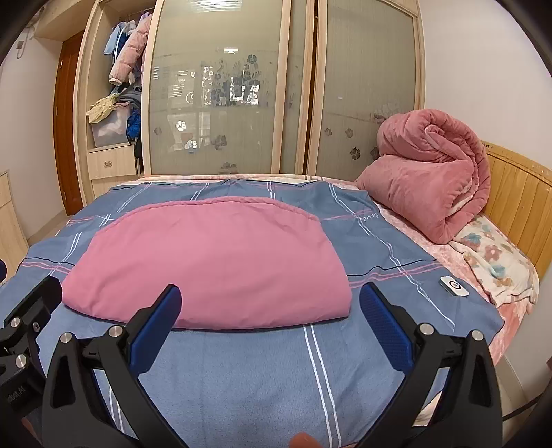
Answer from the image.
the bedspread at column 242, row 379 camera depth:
233 millimetres
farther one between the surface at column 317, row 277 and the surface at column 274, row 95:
the surface at column 274, row 95
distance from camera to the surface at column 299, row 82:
1017 millimetres
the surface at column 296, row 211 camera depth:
514 millimetres
